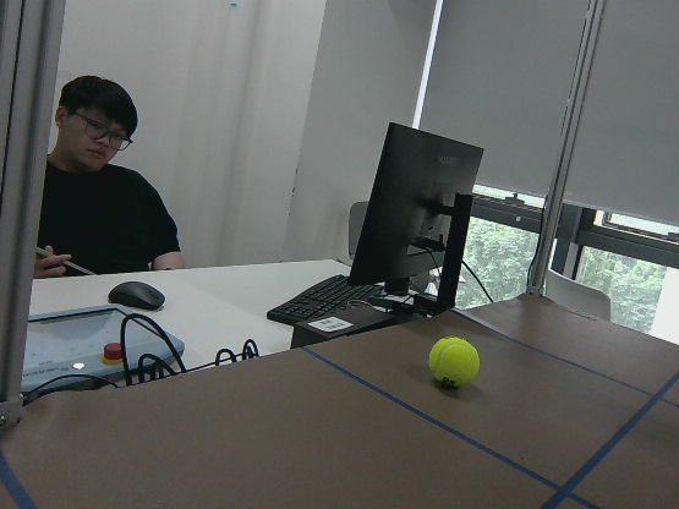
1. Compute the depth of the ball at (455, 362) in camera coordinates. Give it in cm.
76.1
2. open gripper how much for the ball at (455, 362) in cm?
6.6
